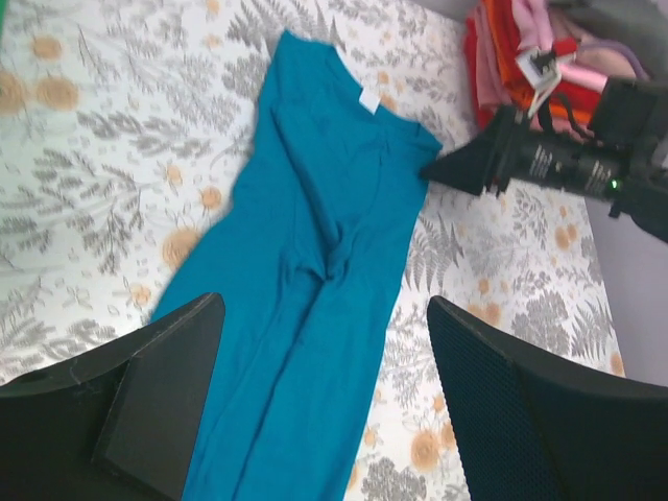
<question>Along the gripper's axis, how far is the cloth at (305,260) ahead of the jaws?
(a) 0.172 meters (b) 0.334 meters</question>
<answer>a</answer>
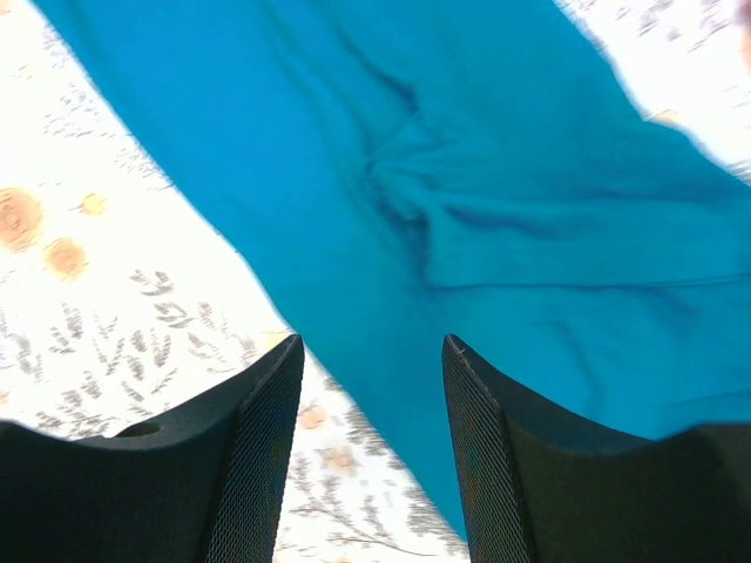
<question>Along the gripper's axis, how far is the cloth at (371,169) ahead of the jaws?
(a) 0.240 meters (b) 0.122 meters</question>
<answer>b</answer>
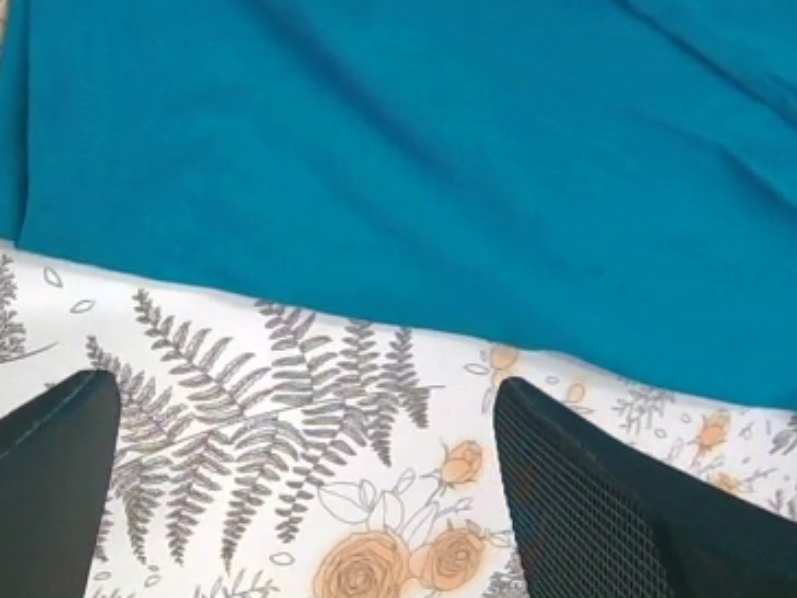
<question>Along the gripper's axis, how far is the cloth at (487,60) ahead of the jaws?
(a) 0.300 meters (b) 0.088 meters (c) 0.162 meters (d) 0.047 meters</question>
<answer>c</answer>
